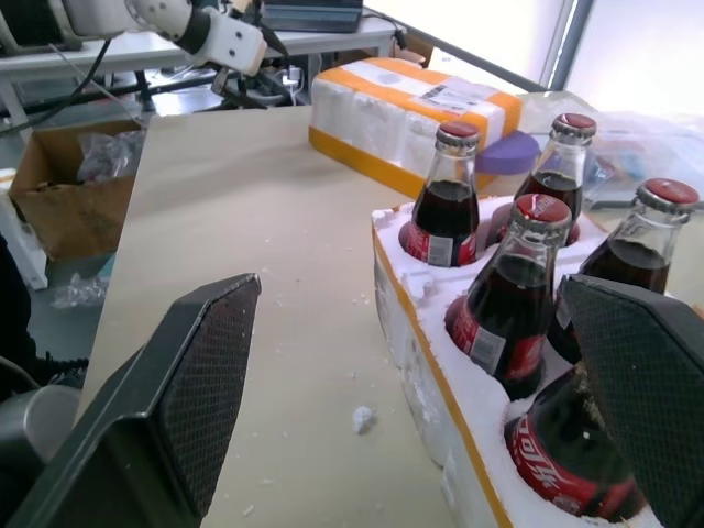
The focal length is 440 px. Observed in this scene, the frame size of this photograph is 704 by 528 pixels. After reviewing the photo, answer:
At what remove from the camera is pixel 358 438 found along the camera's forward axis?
0.994 ft

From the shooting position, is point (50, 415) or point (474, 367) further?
point (50, 415)

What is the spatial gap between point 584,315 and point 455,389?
140 mm

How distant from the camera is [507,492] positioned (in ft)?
0.60

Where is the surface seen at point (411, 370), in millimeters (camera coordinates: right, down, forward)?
(42, 73, 292)

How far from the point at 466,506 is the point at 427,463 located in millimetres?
61

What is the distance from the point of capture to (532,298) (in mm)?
219

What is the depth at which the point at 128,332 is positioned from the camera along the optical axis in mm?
370

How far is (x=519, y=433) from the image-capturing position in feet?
0.67

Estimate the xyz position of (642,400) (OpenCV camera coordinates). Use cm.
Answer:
(5.0, 2.4, 7.3)

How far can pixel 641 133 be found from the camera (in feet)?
1.88

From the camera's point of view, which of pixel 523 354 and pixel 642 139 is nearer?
pixel 523 354

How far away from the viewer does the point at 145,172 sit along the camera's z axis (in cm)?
57.3

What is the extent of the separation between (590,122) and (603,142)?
321 mm

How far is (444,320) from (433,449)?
84 mm

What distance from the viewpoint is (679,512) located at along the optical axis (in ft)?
0.22

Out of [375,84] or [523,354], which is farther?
[375,84]

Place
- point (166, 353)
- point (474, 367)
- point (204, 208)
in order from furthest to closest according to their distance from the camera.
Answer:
point (204, 208)
point (474, 367)
point (166, 353)

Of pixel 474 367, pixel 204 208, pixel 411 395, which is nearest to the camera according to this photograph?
pixel 474 367

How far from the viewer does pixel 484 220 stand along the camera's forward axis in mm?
346

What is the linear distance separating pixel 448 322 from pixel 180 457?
0.740 feet

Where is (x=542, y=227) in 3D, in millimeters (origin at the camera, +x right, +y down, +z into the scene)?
(88, -16, 198)

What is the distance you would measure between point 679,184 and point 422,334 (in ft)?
0.51
